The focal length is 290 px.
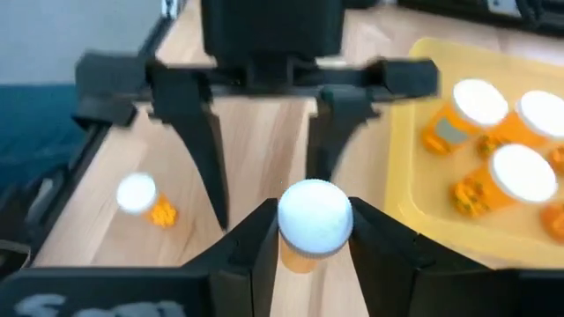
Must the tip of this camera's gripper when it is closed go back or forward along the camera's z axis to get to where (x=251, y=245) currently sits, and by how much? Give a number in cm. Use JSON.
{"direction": "back", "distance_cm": 4.1}

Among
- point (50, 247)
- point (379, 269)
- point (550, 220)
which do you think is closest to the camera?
point (379, 269)

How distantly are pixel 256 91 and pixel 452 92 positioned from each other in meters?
0.187

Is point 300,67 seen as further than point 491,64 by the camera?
No

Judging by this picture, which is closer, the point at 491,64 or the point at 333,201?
the point at 333,201

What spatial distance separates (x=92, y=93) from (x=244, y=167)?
6.17 inches

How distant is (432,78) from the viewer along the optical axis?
5.91 inches

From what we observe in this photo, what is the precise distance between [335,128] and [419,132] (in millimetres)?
189

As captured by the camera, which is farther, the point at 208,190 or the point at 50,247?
the point at 50,247

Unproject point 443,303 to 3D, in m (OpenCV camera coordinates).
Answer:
(0.028, 0.025, 0.050)

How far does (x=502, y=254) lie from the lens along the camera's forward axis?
23.8 cm

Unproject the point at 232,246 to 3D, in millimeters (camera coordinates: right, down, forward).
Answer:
(-12, 20, 67)

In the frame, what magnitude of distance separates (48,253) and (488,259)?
375 mm

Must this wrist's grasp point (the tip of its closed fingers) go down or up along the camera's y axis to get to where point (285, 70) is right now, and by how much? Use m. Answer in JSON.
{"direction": "up", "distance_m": 0.066}

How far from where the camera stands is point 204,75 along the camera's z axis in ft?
0.495

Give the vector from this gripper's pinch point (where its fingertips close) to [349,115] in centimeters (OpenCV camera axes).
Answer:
(2.5, -4.2, 4.3)

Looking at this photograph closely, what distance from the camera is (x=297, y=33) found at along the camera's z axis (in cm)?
11.1

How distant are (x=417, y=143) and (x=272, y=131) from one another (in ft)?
0.501

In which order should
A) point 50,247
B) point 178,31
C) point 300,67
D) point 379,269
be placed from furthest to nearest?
1. point 178,31
2. point 50,247
3. point 300,67
4. point 379,269

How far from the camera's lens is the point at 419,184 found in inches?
10.98

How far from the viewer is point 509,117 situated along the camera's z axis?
26.2 centimetres

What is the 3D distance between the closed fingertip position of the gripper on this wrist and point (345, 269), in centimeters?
15.6

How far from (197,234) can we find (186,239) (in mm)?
10

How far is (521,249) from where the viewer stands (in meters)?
0.215

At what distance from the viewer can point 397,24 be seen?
38.1cm

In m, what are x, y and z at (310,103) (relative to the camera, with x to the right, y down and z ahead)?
(0.030, -0.062, 0.314)

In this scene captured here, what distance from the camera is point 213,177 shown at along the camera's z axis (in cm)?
16.1
